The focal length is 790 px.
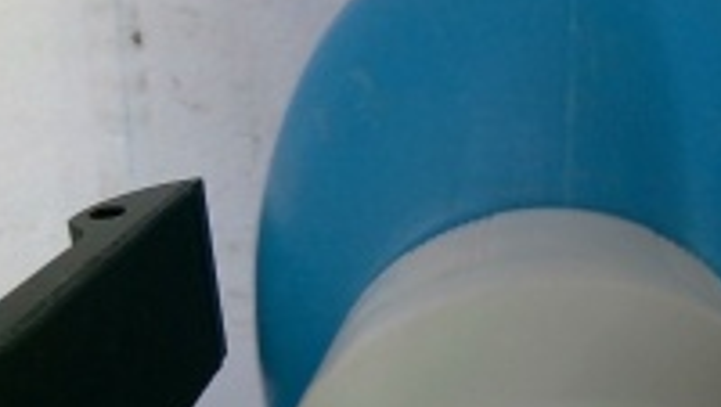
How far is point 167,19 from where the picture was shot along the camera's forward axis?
234mm

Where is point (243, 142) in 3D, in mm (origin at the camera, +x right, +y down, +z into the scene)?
(-33, -18, 241)

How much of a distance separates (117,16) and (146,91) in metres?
0.022

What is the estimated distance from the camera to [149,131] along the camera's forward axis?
0.805 feet

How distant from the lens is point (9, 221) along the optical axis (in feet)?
0.863

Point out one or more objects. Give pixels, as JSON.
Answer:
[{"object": "bottle", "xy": [549, 99]}]

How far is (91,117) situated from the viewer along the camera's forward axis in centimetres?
24.7

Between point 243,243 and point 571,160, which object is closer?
point 571,160

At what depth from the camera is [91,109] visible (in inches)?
9.71

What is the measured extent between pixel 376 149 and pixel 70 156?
8.22 inches

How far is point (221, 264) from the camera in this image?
0.254 meters

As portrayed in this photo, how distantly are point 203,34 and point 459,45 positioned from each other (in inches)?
7.22

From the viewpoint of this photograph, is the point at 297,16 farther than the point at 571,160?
Yes

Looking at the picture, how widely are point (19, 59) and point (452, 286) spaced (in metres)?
0.229

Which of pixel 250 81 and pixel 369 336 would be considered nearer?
pixel 369 336

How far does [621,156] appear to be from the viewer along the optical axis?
0.055 metres

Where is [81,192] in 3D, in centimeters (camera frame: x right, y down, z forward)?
(-8.1, -0.3, 25.6)

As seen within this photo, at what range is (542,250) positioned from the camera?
4.7 centimetres
